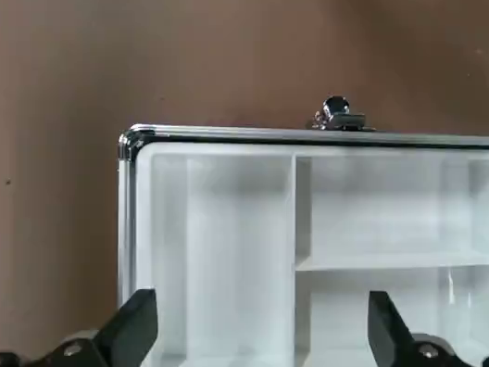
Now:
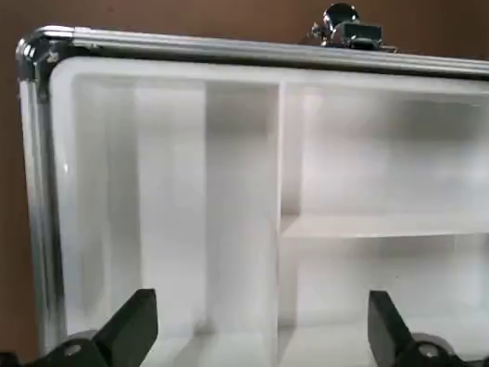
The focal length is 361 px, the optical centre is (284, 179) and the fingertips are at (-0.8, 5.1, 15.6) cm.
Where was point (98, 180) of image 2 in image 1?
[161, 230]
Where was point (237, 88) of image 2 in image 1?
[261, 159]
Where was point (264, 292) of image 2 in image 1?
[284, 319]
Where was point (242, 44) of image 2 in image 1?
[265, 131]
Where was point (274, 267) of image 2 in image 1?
[291, 296]
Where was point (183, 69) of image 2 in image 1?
[225, 148]
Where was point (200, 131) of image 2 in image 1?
[235, 191]
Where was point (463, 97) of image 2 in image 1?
[432, 161]
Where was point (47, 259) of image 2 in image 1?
[126, 287]
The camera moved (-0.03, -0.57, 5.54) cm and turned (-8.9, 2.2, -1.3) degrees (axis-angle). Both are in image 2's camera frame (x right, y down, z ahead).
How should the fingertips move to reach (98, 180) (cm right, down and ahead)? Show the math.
In image 1: (161, 230)
Lens distortion: small
With the camera's turn undone = (161, 230) rotated by (8.9, -2.2, 1.3) degrees = (146, 171)
Shift in x = 146 - 98 = 48 px
Pixels from centre = 146 - 284 = -138 px
Depth = (focal length · move right - pixels from centre · move ahead) / shift = (361 · (-0.03) - (-138) · 5.54) / 48 = (-10.83 - (-764.52)) / 48 = 753.69 / 48 = 15.7 cm
Right of the camera = (x - centre x) · depth / focal length = (98 - 284) · 15.7 / 361 = -8.1 cm
Down from the camera = (y - centre y) · depth / focal length = (180 - 179) · 15.7 / 361 = 0.0 cm
Offset = (right, down, depth) - fingertips = (-8.1, 0.0, 15.7) - (-0.8, 5.1, 15.6) = (-7.3, -5.1, 0.1) cm
If I closed now, would that point be between the fingertips? no
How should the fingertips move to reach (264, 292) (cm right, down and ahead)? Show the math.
In image 1: (284, 319)
Lens distortion: small
With the camera's turn undone = (284, 319) rotated by (8.9, -2.2, 1.3) degrees = (268, 258)
Shift in y = 258 - 292 = -34 px
Pixels from centre = 258 - 179 = 79 px
Depth = (focal length · move down - pixels from centre · move ahead) / shift = (361 · (-0.57) - 79 · 5.54) / (-34) = (-205.77 - 437.66) / (-34) = -643.43 / (-34) = 18.9 cm
Right of the camera = (x - centre x) · depth / focal length = (264 - 284) · 18.9 / 361 = -1.0 cm
Down from the camera = (y - centre y) · depth / focal length = (292 - 179) · 18.9 / 361 = 5.9 cm
Offset = (right, down, depth) - fingertips = (-1.0, 5.9, 18.9) - (-0.8, 5.1, 15.6) = (-0.2, 0.8, 3.3) cm
If I closed now, would that point be between the fingertips? no
